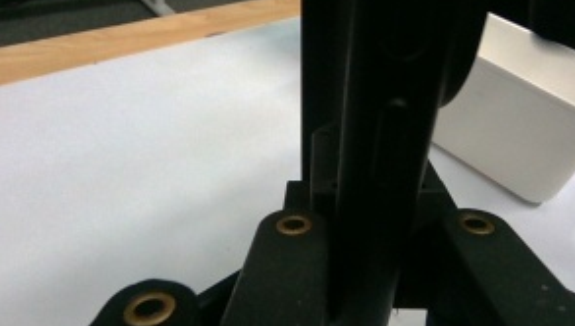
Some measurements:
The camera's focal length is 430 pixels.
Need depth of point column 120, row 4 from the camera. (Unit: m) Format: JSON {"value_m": 1.841}
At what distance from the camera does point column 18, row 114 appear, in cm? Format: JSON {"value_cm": 33.1}
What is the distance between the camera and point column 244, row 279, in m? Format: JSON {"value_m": 0.063}
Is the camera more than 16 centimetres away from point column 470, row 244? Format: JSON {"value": false}
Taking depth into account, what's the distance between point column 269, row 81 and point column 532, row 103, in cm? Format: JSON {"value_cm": 23.0}
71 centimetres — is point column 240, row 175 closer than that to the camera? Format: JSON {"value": true}
